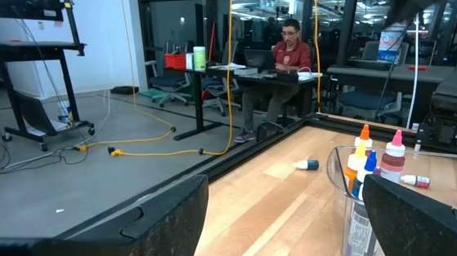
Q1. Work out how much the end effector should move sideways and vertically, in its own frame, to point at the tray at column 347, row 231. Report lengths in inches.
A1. right: 3.4, down: 5.7

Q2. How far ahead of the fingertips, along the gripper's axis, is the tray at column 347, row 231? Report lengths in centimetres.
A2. 15.4

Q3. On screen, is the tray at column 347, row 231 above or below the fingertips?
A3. below

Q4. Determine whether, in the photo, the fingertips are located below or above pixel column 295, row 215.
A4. above

